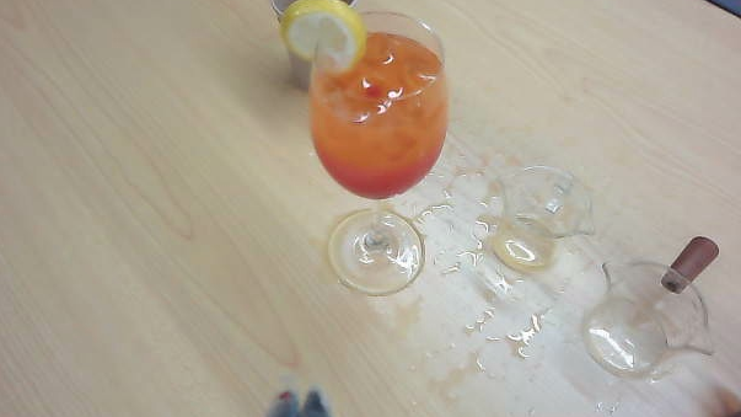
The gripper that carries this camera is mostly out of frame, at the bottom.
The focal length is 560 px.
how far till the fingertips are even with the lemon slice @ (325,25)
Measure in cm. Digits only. 20.9
